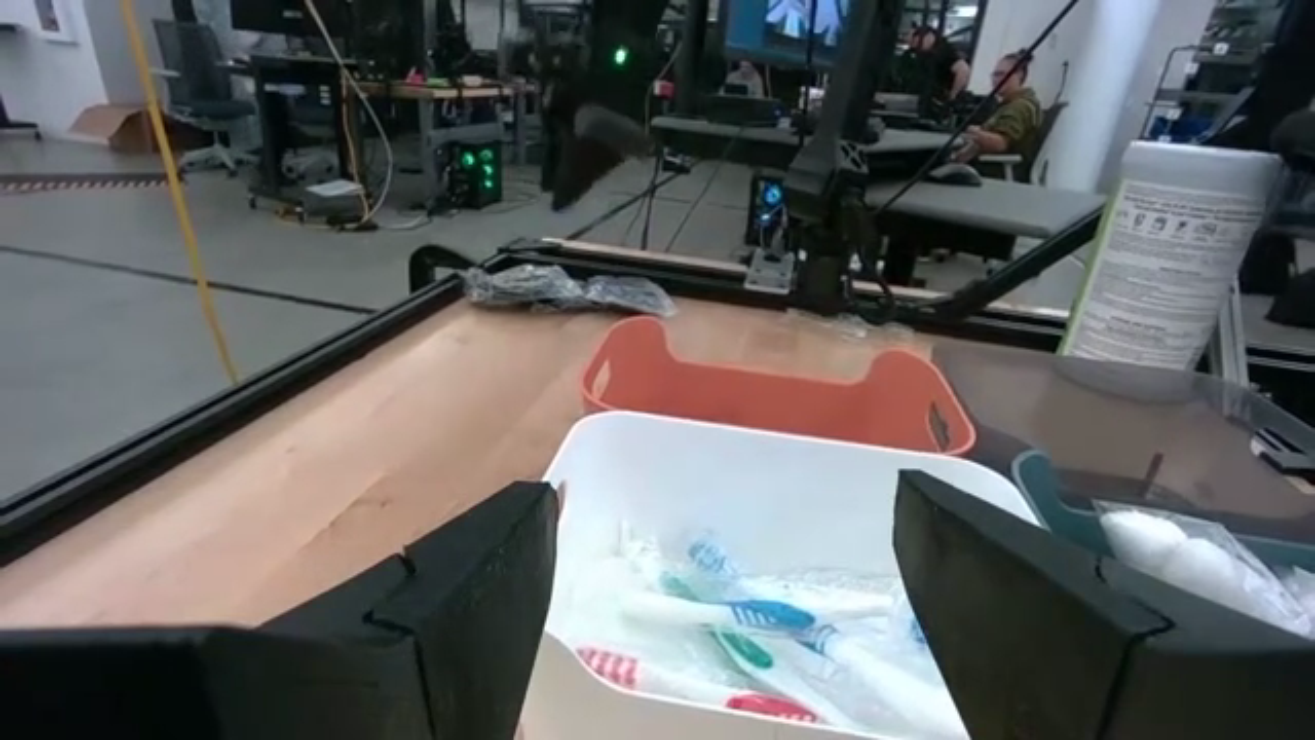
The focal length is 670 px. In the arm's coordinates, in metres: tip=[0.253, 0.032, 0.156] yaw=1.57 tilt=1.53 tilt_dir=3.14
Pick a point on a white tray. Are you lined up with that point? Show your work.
White tray: pixel (615, 463)
Going straight down, the gripper lands: below the picture
Offset right in the picture ≈ -0.026 m
Offset up in the picture ≈ 0.190 m
Picture right, in the arm's axes = (cos(yaw), sin(yaw)) = (cos(1.57), sin(1.57)) = (0.001, 1.000)
Picture up, in the arm's axes = (-sin(yaw), cos(yaw)) = (-1.000, 0.001)
Move = offset right × picture right + offset up × picture up = -0.026 × (0.001, 1.000) + 0.190 × (-1.000, 0.001) = (-0.190, -0.026) m
Target = tip + move = (0.253, 0.032) + (-0.190, -0.026) = (0.063, 0.006) m
Distance to move = √((-0.190)² + (-0.026)²) = 0.192 m
Lined up (within 0.02 m)? 0.192 ≥ 0.02, so no
